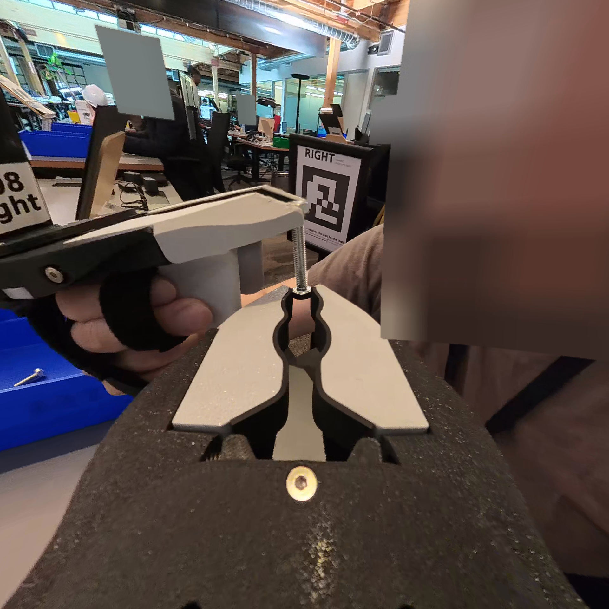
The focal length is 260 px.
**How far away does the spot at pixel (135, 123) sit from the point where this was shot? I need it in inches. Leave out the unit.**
65.3

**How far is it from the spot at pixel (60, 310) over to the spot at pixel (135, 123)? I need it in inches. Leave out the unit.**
85.4

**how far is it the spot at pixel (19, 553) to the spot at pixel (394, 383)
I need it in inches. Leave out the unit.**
14.6

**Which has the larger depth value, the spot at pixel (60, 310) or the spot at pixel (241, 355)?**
spot at pixel (60, 310)

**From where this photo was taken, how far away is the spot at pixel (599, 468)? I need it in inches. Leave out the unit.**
8.0

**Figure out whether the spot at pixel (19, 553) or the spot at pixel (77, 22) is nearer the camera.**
spot at pixel (19, 553)

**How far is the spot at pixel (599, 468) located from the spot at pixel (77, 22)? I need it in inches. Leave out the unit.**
314.1

